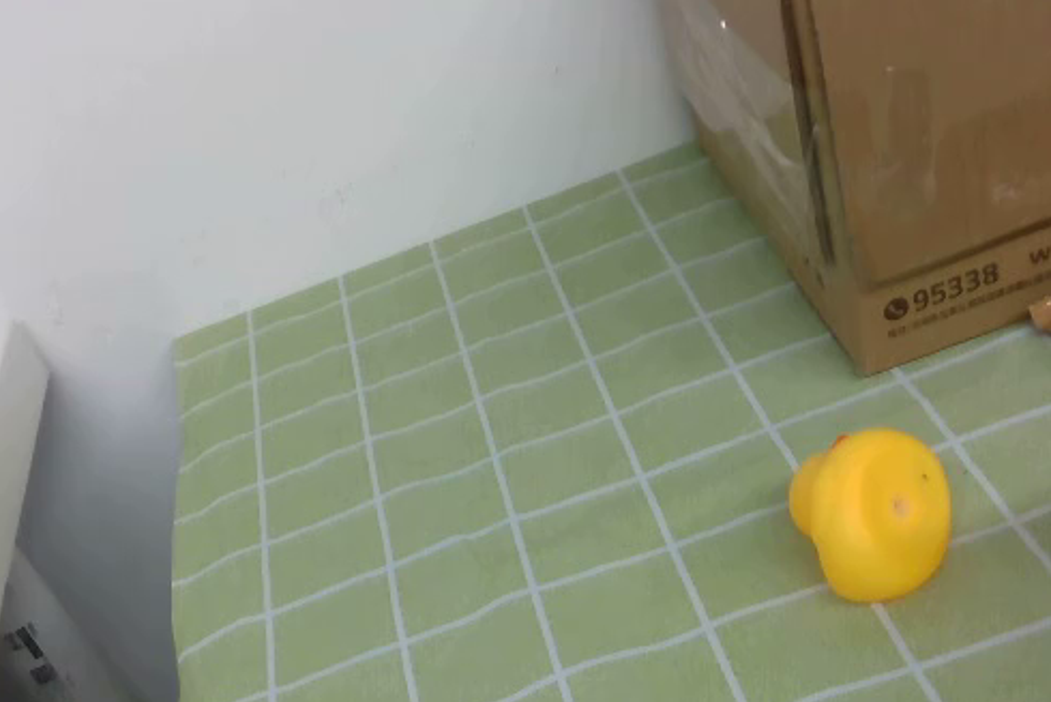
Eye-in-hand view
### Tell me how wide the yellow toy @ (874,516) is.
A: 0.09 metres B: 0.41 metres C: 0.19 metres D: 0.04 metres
D

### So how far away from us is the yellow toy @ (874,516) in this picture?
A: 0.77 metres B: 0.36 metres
B

